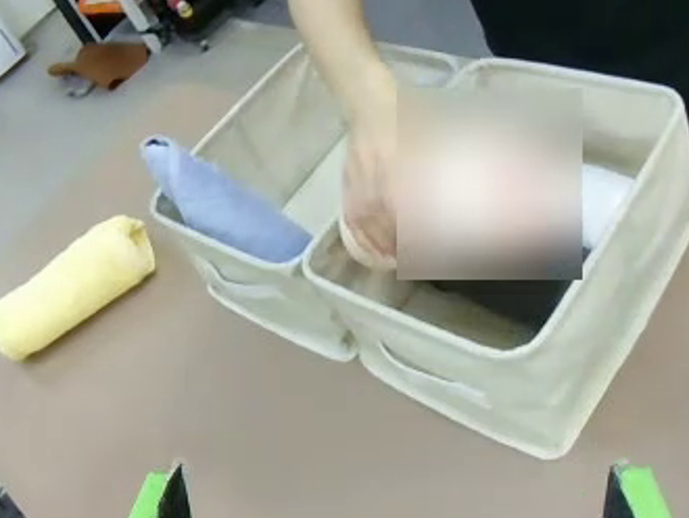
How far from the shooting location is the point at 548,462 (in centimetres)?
56.6

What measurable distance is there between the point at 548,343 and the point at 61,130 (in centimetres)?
305.1

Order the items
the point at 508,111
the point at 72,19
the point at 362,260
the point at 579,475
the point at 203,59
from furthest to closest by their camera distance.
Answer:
the point at 72,19 > the point at 203,59 > the point at 508,111 > the point at 362,260 > the point at 579,475

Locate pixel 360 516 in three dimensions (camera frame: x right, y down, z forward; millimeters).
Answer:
(12, 210, 597)

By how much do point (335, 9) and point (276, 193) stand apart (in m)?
0.25

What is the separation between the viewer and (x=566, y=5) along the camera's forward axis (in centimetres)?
72.6

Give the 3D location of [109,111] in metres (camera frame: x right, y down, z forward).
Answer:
(-0.986, -0.618, 3.051)

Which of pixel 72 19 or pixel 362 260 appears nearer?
pixel 362 260

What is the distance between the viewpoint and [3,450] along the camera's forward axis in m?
0.80

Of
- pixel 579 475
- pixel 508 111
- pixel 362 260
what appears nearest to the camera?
pixel 579 475

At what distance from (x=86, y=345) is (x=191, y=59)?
7.969ft

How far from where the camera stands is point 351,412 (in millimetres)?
664

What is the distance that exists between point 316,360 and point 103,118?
261.3cm

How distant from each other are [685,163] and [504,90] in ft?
0.62

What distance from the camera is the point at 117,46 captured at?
11.025 feet

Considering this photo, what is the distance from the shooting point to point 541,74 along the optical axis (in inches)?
25.58

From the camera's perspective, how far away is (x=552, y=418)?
53.0 centimetres

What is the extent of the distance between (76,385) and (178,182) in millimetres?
287

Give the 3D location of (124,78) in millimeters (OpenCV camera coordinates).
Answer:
(-967, -792, 3181)

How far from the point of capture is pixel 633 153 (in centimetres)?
63.1

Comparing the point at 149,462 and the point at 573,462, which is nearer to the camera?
the point at 573,462

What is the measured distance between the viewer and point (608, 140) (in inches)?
25.33
